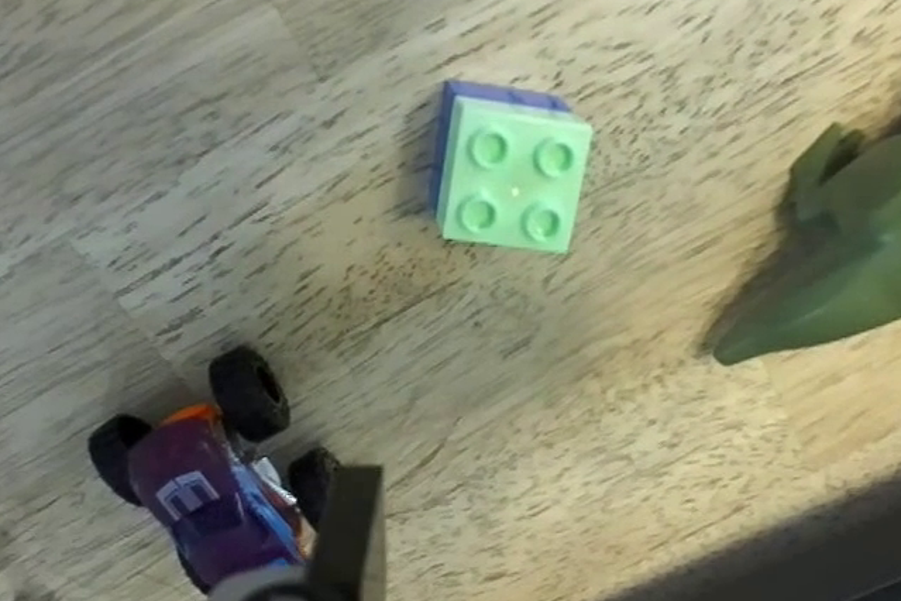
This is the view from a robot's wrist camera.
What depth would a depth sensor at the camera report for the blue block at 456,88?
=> About 26.3 centimeters.
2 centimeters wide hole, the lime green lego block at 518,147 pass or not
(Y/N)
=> N.
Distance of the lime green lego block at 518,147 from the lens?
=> About 25.3 centimeters.
